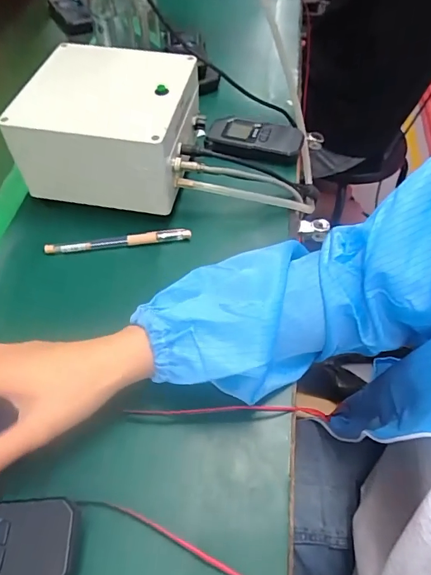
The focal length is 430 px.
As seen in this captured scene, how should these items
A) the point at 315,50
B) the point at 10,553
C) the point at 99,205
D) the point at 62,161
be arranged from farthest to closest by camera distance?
the point at 315,50 → the point at 99,205 → the point at 62,161 → the point at 10,553

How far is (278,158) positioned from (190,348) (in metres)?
0.309

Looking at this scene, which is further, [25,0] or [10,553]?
[25,0]

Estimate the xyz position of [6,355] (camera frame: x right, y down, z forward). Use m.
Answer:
(-0.151, 0.049, 0.308)

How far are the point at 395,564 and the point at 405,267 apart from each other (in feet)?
0.700

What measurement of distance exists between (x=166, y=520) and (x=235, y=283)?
0.198 m

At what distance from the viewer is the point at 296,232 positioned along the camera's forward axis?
0.471 m

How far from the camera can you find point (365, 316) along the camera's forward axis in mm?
346

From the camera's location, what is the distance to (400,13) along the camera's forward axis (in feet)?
2.514

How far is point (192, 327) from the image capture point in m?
0.305

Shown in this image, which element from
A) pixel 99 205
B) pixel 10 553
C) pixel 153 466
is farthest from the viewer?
pixel 99 205

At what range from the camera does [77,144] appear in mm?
390

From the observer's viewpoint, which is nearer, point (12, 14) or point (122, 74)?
point (122, 74)

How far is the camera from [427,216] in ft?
0.998

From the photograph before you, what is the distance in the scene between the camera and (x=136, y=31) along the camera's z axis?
571 mm

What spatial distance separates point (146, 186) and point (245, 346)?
0.207 m

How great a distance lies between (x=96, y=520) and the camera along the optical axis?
30.5 centimetres

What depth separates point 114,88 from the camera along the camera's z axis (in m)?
0.414

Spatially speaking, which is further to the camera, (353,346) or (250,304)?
(353,346)

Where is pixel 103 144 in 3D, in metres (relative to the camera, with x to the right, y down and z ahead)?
(-0.101, -0.129, 0.385)

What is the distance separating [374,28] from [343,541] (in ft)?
2.719

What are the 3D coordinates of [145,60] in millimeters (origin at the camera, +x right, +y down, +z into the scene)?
(-73, -236, 446)

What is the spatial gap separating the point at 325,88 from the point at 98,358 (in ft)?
2.693
